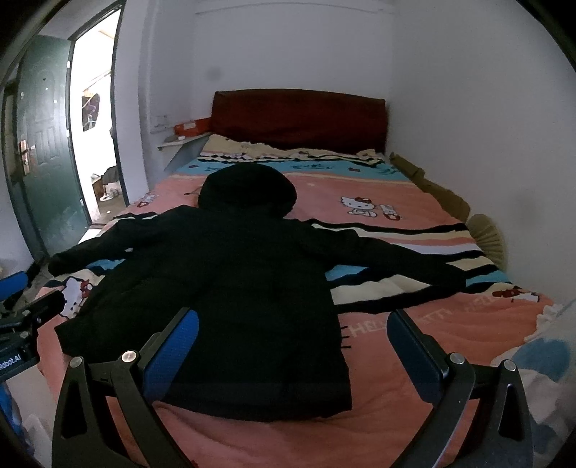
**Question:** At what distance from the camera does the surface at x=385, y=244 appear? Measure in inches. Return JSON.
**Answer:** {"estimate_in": 20.9}

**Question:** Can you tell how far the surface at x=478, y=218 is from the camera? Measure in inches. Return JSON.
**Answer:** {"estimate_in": 24.9}

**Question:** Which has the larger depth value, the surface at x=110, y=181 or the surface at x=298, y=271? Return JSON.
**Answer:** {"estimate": "surface at x=110, y=181"}

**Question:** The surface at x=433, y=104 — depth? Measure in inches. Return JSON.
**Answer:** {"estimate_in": 33.3}

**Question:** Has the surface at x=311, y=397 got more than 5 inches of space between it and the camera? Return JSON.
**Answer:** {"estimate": true}

